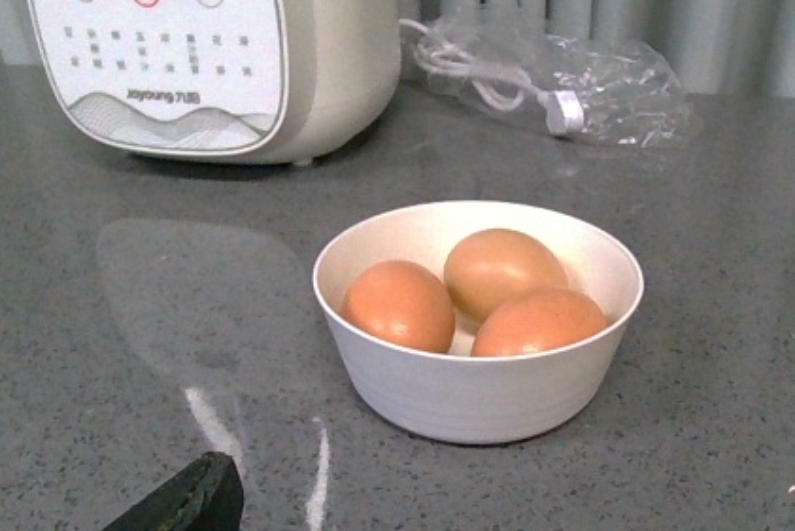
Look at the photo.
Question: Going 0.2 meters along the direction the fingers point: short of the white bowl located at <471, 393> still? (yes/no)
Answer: No

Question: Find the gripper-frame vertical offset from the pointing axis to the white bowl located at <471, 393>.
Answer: Down 0.072 meters

